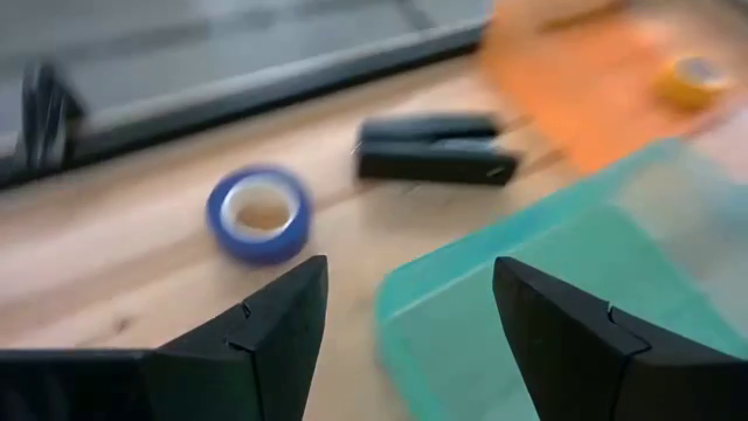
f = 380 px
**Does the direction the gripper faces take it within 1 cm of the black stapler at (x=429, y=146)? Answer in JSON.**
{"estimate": false}

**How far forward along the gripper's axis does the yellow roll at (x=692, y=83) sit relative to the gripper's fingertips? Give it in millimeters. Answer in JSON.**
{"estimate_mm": 304}

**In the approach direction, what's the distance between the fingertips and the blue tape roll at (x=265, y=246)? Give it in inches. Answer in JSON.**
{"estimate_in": 4.2}

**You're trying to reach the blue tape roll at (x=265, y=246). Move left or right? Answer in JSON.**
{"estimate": "left"}

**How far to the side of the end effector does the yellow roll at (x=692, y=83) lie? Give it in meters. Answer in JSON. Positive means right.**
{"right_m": 0.307}

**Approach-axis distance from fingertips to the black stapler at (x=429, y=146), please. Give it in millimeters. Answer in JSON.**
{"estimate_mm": 177}

